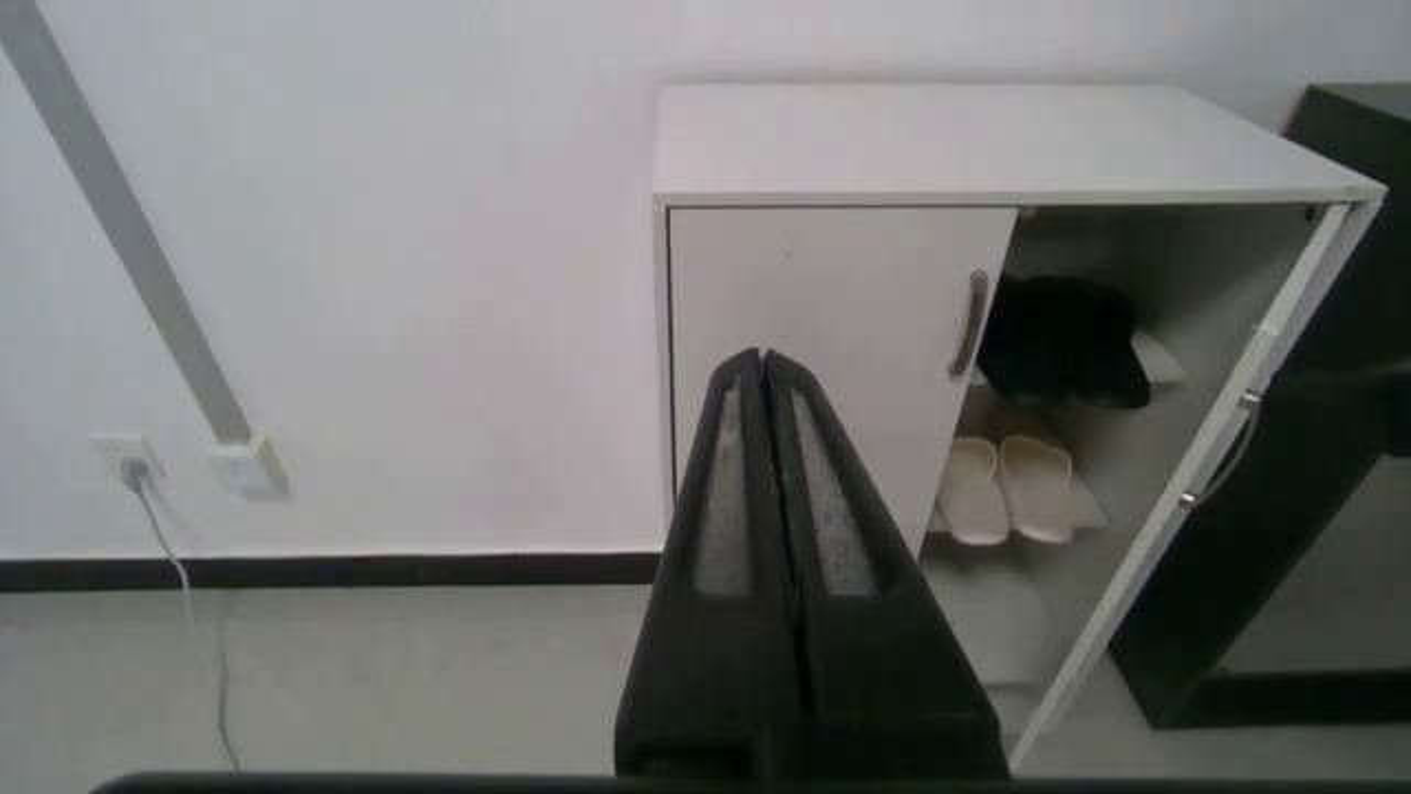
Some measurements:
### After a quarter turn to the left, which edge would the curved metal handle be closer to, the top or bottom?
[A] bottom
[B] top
B

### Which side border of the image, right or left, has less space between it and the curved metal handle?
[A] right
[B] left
A

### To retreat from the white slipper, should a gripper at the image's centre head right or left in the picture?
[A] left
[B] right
A

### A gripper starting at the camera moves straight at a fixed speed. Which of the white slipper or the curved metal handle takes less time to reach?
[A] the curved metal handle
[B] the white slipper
A

